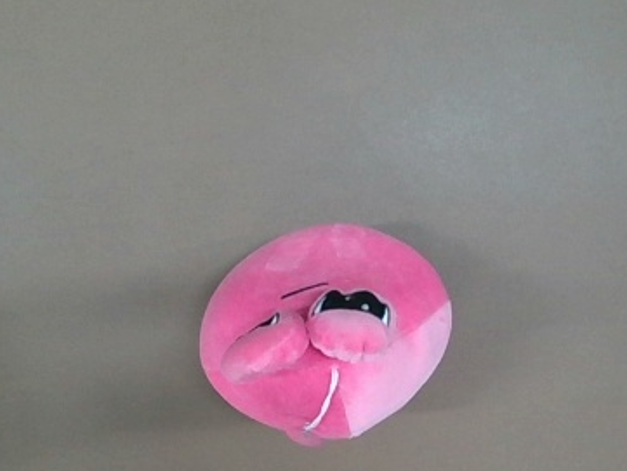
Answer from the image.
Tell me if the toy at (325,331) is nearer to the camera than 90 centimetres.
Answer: Yes
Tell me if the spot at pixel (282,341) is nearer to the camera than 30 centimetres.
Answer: No
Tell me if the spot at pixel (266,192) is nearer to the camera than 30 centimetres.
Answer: No
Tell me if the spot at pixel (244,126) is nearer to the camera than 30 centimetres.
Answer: No
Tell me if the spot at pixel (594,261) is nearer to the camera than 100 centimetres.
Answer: Yes
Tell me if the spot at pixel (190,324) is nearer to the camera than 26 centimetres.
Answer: No
